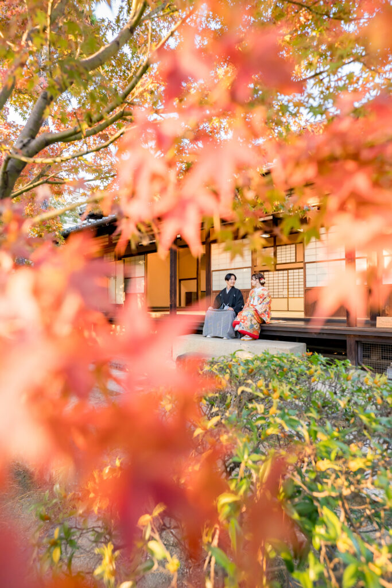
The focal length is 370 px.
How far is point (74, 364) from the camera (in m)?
1.580
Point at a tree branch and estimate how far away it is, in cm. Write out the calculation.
Pixel: (67, 156)
Opposite edges: (10, 157), (124, 131)
Apparent size = √((124 − 10)² + (157 − 131)²) = 117 px
Real size ≈ 100.3 cm
Distance from the camera = focal length × real size ÷ apparent size = 370 × 100.3 ÷ 117 = 317.2 cm
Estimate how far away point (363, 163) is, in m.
1.738
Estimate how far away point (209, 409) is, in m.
2.724
